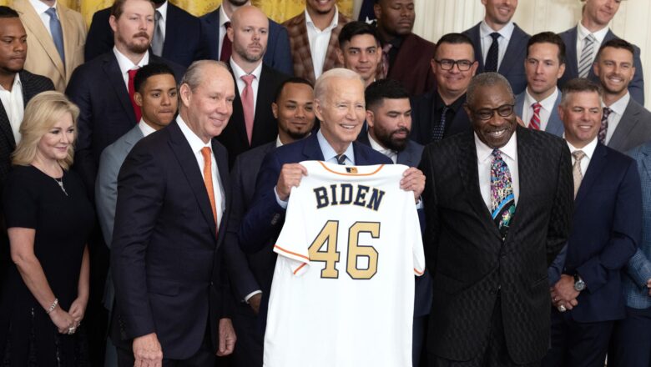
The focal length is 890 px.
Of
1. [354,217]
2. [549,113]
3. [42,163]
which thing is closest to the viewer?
[354,217]

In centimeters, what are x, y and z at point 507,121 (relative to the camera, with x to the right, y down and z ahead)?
(78, -27, 381)

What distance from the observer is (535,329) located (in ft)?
12.5

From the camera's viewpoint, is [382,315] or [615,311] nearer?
[382,315]

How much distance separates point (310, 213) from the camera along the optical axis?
3.54 m

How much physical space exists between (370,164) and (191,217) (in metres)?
0.77

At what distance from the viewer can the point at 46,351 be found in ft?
14.1

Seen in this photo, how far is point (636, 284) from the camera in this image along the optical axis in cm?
471

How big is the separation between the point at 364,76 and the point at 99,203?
6.33 feet

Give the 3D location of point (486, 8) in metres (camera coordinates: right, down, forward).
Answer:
(1.10, -1.19, 6.08)

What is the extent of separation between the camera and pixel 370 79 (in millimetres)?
5648

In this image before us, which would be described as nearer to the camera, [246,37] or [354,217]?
[354,217]

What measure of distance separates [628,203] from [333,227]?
5.93ft

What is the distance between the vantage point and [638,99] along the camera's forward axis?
19.6 ft

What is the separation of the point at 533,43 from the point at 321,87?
2.31 m

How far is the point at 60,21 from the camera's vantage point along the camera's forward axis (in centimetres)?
559

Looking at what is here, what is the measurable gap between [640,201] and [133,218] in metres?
2.64

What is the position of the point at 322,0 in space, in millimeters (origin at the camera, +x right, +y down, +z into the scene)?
(-20, -1245, 6066)

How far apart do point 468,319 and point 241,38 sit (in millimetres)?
2477

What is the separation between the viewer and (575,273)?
461cm

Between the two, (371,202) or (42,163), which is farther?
(42,163)

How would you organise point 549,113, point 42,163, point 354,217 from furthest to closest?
point 549,113 → point 42,163 → point 354,217

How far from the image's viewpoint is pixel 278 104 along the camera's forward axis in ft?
16.5
